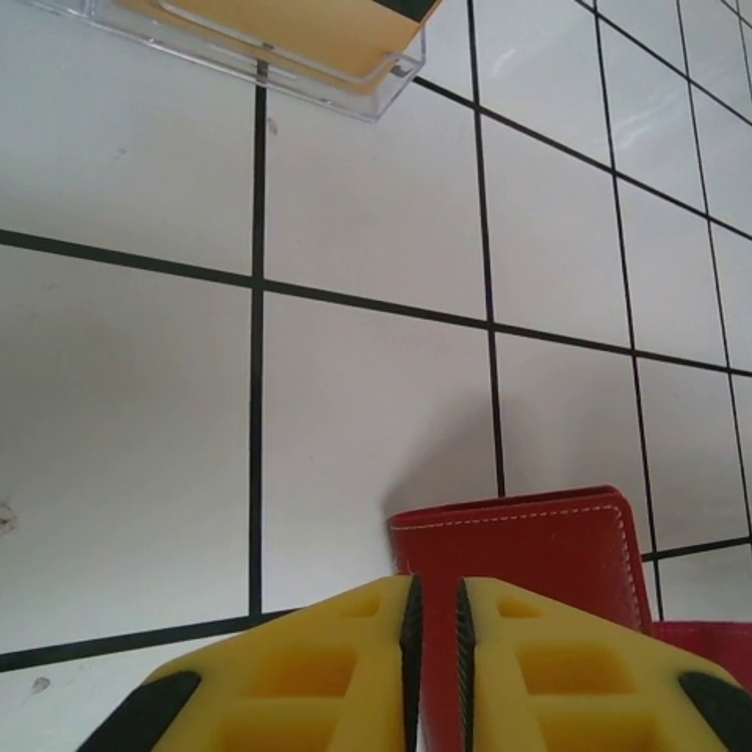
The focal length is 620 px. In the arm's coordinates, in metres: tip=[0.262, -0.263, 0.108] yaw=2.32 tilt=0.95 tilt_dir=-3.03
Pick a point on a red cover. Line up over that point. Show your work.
Red cover: pixel (564, 544)
Where the gripper would land: (204, 575)
Error right in the image ~ 0.082 m
Error up in the image ~ 0.009 m
Image right, in the arm's axes = (cos(yaw), sin(yaw)) = (cos(2.32), sin(2.32)) = (-0.681, 0.732)
Image up, in the arm's axes = (-sin(yaw), cos(yaw)) = (-0.732, -0.681)
Move = error right * image right + error up * image up = 0.082 * (-0.681, 0.732) + 0.009 * (-0.732, -0.681) = (-0.062, 0.054) m
Target = tip + move = (0.262, -0.263) + (-0.062, 0.054) = (0.200, -0.209) m
Length of the move = sqrt((-0.062)**2 + 0.054**2) = 0.082 m
Lined up before the move (within 0.02 m)? 0.082 >= 0.02, so no
